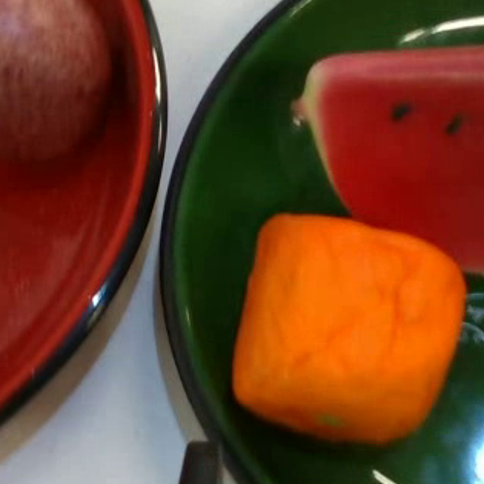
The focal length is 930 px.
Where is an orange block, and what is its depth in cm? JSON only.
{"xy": [346, 329], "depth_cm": 23.3}
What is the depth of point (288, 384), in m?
0.24
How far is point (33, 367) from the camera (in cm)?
25.6
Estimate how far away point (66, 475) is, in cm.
28.4
